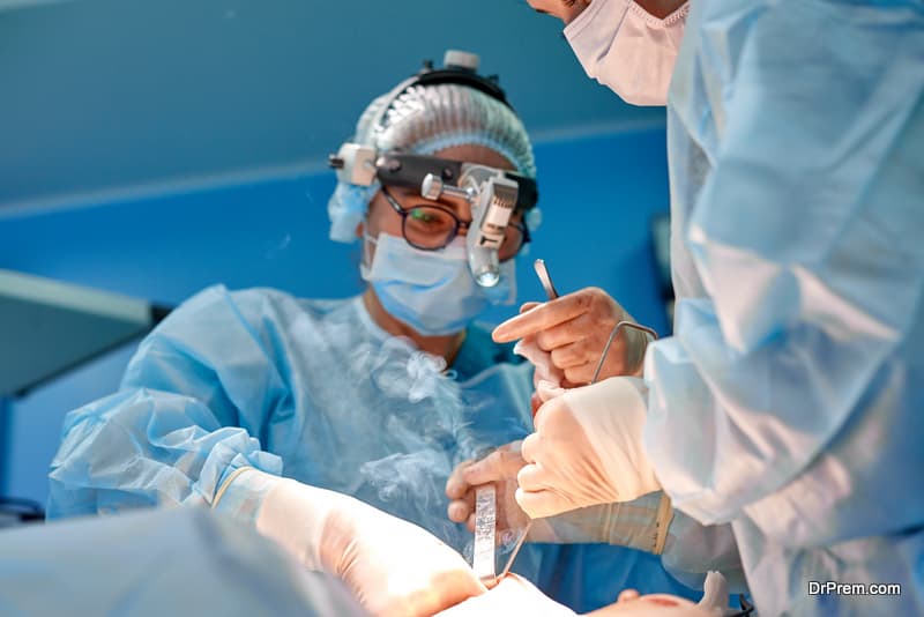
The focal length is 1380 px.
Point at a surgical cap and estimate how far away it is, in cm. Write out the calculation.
Position in the image: (429, 136)
Edge pixels: (327, 206), (507, 106)
Size in the image = √((507 - 327)² + (206 - 106)²) = 206 px
Real size ≈ 20.4 cm
Distance from the camera = focal length × real size / size in the image = 1380 × 20.4 / 206 = 136.7 cm
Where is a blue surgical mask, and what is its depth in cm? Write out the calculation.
Position in the image: (431, 284)
Edge pixels: (362, 266), (512, 303)
Size in the image = √((512 - 362)² + (303 - 266)²) = 154 px
Real size ≈ 15.2 cm
Distance from the camera = focal length × real size / size in the image = 1380 × 15.2 / 154 = 136.2 cm
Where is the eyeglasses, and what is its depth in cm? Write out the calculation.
Position in the image: (447, 228)
Edge pixels: (385, 198), (527, 242)
Size in the image = √((527 - 385)² + (242 - 198)²) = 149 px
Real size ≈ 14.6 cm
Distance from the camera = focal length × real size / size in the image = 1380 × 14.6 / 149 = 135.2 cm
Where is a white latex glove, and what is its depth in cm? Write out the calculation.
Position in the image: (559, 527)
Edge pixels: (446, 483), (665, 534)
Size in the image = √((665 - 446)² + (534 - 483)²) = 225 px
Real size ≈ 18.5 cm
Distance from the camera = focal length × real size / size in the image = 1380 × 18.5 / 225 = 113.5 cm
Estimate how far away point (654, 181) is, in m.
1.613
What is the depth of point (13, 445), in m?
1.786
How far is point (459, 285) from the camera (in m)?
1.354
